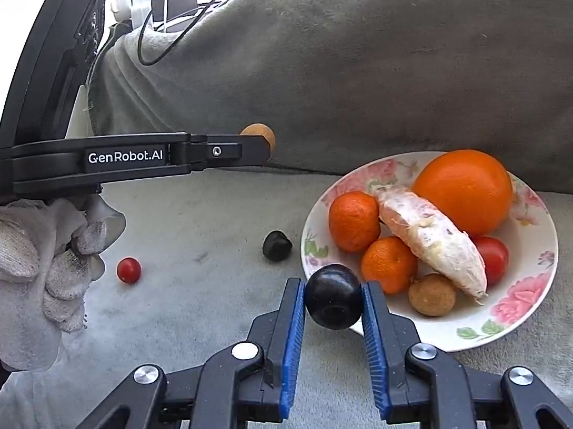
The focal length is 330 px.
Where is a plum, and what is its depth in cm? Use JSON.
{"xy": [333, 303], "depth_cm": 10.8}
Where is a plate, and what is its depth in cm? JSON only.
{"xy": [528, 291], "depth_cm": 16.1}
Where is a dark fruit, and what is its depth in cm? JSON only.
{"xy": [276, 246], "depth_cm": 24.8}
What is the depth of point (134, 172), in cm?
10.9
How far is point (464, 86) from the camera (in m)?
0.222
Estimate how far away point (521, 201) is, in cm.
21.4
